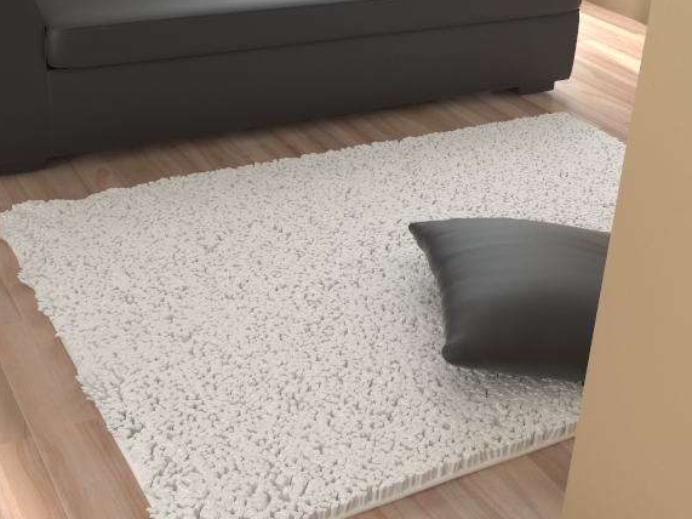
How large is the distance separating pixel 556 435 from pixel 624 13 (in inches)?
133

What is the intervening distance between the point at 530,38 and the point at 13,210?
1949mm

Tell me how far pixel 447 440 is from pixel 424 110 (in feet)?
6.16

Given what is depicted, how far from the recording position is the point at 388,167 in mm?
3256

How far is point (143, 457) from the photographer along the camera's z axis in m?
2.05

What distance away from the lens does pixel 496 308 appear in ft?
7.46

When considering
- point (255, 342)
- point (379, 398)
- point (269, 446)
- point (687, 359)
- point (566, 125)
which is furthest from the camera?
point (566, 125)

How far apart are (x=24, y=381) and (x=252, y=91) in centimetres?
138

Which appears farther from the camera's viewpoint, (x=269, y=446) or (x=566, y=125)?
(x=566, y=125)

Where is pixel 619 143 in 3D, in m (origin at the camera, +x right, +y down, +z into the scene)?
(0.91, -0.39, 3.54)

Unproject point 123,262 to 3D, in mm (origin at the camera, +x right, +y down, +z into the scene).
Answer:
(-553, 6, 2664)

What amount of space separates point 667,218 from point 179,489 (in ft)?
3.82

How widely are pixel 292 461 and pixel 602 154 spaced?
182 centimetres

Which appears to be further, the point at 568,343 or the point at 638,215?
the point at 568,343

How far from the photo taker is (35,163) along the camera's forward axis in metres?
3.13

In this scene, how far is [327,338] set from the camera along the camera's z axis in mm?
2425

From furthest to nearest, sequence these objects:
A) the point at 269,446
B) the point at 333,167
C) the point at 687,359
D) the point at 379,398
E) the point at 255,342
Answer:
the point at 333,167, the point at 255,342, the point at 379,398, the point at 269,446, the point at 687,359

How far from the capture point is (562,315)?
2.27 m

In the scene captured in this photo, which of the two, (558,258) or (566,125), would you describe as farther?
(566,125)

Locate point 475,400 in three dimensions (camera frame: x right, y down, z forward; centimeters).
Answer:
(27, 29, 227)

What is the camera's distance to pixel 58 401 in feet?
7.32

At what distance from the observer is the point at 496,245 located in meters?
2.47

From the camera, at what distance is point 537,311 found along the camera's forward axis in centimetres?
227
